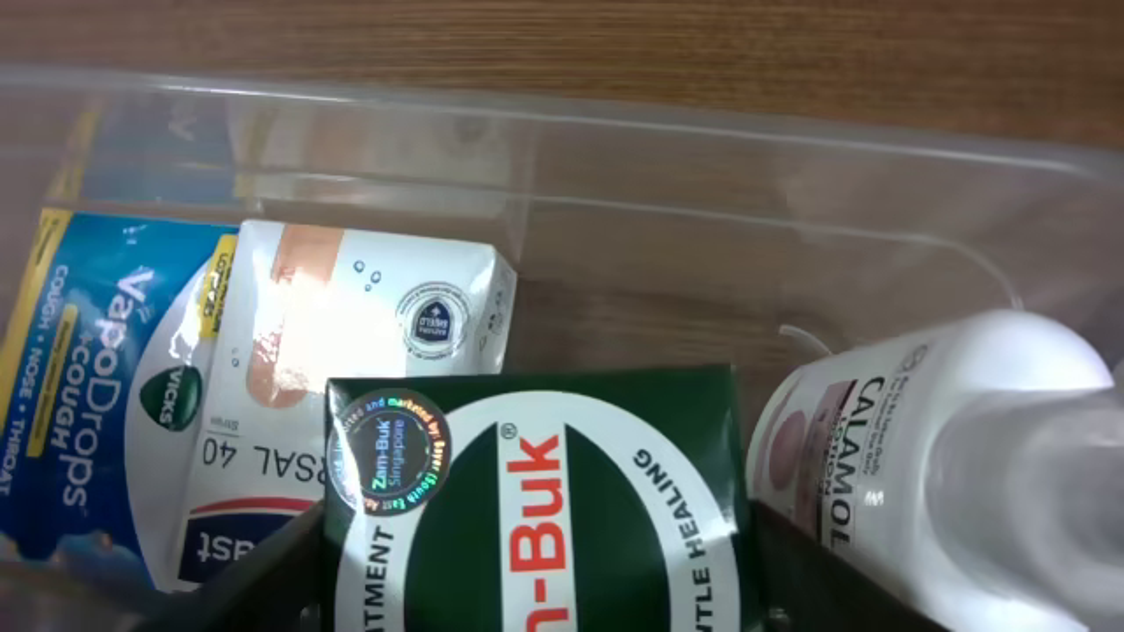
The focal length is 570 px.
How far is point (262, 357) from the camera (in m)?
0.159
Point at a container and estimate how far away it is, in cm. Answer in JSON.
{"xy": [743, 239], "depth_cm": 20.5}
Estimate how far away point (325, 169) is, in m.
0.225
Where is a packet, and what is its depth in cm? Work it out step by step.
Location: (536, 501)
Edge pixels: (327, 500), (743, 498)
Apparent size = √((743 - 327)² + (500 - 498)²) = 416 px
Actual size ≈ 6.0 cm
Distance = focal length · actual size / apparent size = 570 · 6.0 / 416 = 8.2 cm
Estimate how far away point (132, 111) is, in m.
0.239
